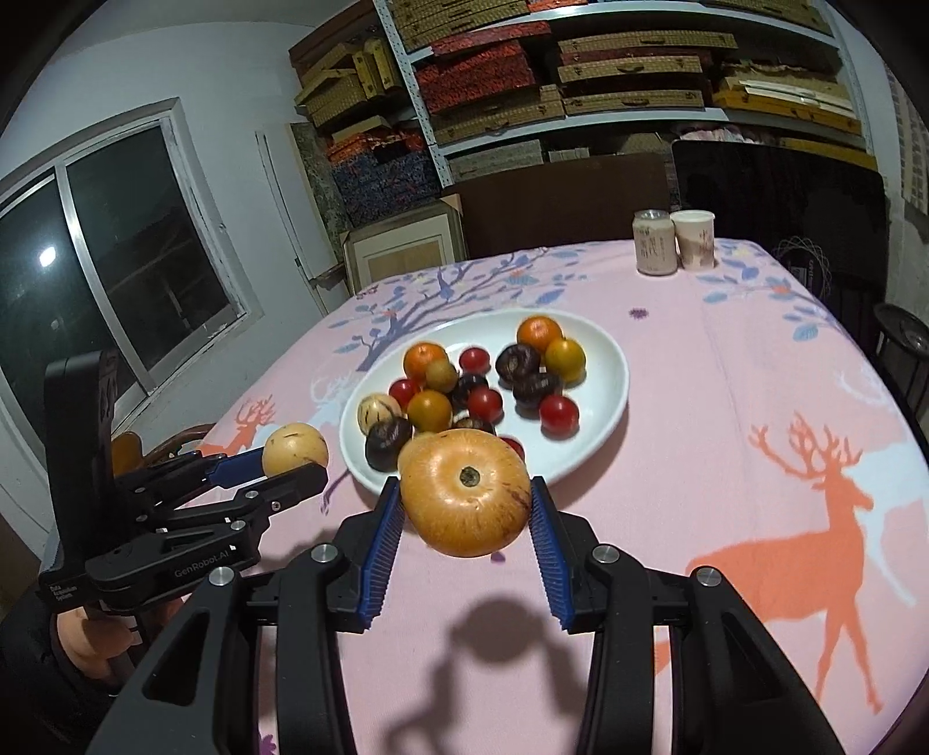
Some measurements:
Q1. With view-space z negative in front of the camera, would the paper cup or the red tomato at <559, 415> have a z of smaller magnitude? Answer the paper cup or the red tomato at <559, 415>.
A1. the red tomato

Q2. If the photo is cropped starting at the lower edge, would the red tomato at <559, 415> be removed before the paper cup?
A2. yes

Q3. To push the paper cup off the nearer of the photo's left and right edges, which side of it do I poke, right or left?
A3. left

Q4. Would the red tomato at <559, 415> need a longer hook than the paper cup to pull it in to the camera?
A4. no

